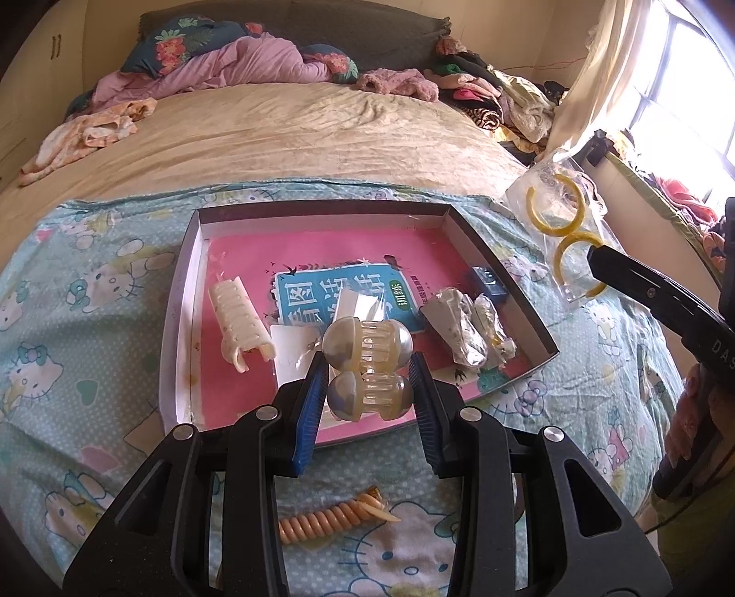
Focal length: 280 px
distance from camera to the spot at pixel x=566, y=233 (centimetres): 12.2
the spot at pixel x=413, y=132 distance from lens (centimetres): 67.3
line length the spot at pixel x=393, y=392 to the spot at pixel x=413, y=132 (centimetres): 75.1
